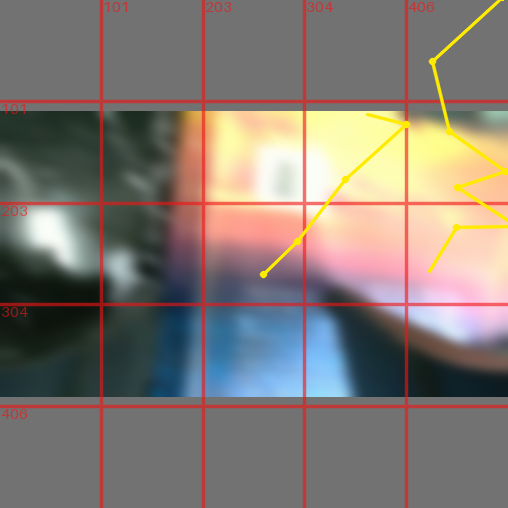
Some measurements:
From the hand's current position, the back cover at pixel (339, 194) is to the right.
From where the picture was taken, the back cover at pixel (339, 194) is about 13.9 centimetres away.
